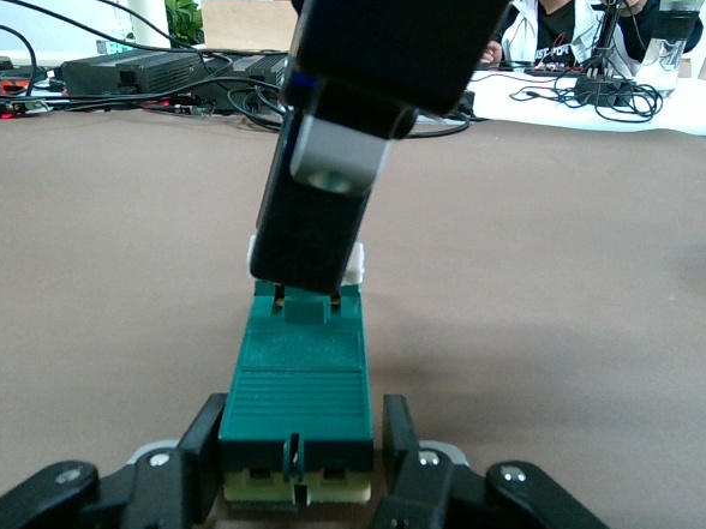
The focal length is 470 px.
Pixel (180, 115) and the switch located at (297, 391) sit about 56 cm from each other.
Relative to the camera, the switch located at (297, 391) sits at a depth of 14 cm.
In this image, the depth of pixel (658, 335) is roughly 22 cm.
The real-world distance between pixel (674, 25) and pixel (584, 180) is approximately 67 cm.
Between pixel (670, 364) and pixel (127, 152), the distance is 46 cm.
